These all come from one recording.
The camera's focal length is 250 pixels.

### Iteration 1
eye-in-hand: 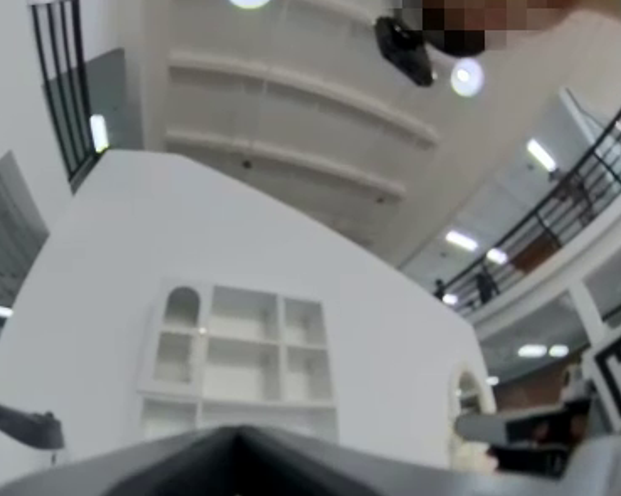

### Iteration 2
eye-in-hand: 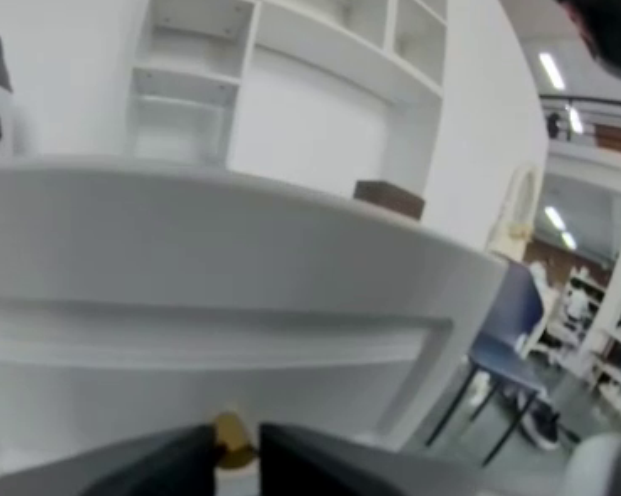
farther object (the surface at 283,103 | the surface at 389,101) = surface at 389,101

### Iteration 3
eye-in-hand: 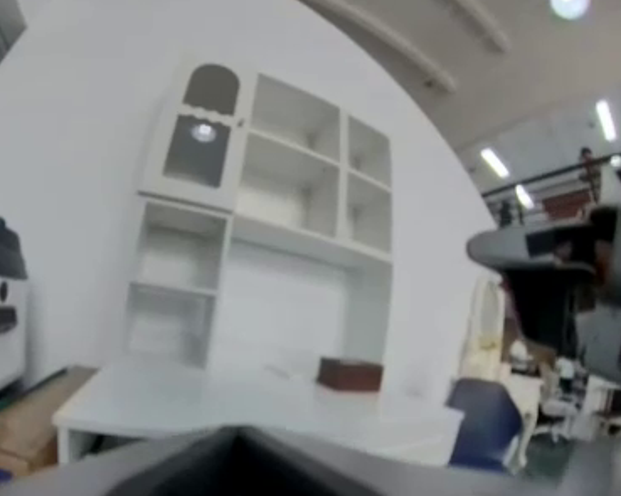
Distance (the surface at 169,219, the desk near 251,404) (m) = 0.6
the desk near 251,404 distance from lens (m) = 0.5
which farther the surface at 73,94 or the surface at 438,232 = surface at 438,232
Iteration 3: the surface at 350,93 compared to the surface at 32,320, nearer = surface at 32,320
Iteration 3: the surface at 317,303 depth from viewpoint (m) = 1.1
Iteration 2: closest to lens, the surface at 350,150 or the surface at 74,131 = surface at 74,131
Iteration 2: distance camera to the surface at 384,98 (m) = 1.0
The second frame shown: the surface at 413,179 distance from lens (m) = 1.0
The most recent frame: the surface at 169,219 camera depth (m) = 0.8
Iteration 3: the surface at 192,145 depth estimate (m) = 0.7
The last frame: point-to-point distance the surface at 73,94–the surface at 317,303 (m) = 1.4
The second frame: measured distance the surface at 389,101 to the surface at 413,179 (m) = 0.4
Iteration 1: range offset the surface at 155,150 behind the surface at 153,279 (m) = 2.7
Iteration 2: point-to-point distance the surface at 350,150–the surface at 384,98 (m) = 0.3
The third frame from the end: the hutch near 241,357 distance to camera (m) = 1.3
